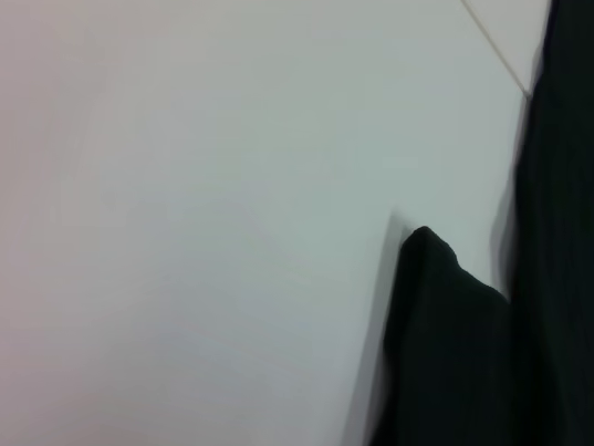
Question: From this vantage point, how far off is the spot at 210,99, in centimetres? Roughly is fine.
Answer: 20 cm

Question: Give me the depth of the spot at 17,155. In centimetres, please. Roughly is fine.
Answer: 15 cm

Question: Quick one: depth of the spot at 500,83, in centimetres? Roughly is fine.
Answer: 35 cm

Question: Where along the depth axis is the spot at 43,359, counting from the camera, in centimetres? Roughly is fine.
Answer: 14 cm

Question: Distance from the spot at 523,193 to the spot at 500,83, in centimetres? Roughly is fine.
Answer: 6 cm

